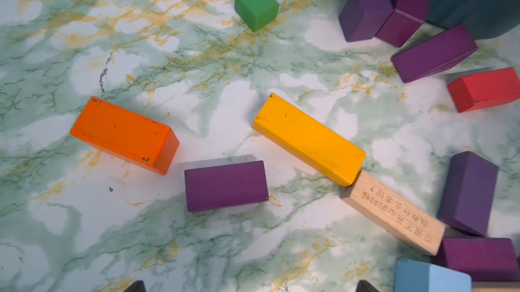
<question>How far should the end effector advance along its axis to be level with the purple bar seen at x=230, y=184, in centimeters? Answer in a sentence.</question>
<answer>The forward offset of the purple bar seen at x=230, y=184 from the gripper's fingertips along the tool axis is 7.4 centimeters.</answer>
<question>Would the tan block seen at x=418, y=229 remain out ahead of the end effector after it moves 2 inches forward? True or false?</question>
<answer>true</answer>
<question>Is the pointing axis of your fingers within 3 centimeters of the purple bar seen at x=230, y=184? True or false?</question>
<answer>true</answer>
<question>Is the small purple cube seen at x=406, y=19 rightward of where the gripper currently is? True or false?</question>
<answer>true</answer>
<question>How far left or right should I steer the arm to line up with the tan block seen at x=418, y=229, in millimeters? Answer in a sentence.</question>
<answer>For the fingers to line up with the tan block seen at x=418, y=229, the hand should shift 132 millimeters to the right.</answer>
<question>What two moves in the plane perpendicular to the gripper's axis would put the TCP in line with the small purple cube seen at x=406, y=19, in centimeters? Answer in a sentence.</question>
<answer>Aligning the claw with the small purple cube seen at x=406, y=19 in the gripper frame takes 14.8 centimeters to the right and 11.6 centimeters up.</answer>
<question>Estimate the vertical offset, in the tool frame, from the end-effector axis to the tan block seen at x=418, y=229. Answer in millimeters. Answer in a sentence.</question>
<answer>The up/down offset of the tan block seen at x=418, y=229 from the tool axis, in the gripper's frame, is 23 millimeters down.</answer>
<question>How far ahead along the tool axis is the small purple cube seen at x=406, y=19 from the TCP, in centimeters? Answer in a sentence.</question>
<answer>Depth-wise, along the approach, the small purple cube seen at x=406, y=19 lies in front of the fingers by 17.2 centimeters.</answer>
